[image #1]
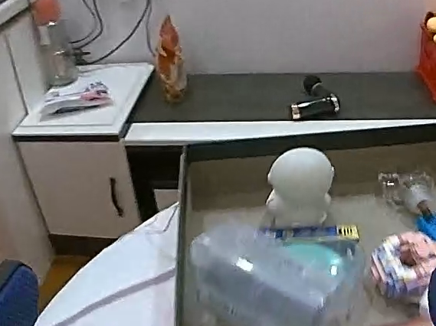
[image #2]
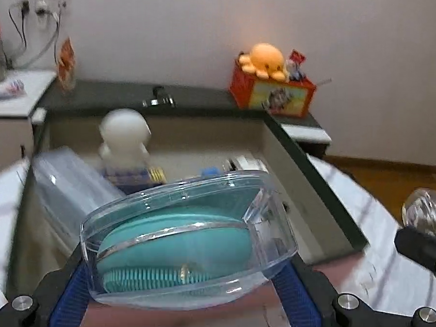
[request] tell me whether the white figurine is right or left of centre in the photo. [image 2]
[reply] left
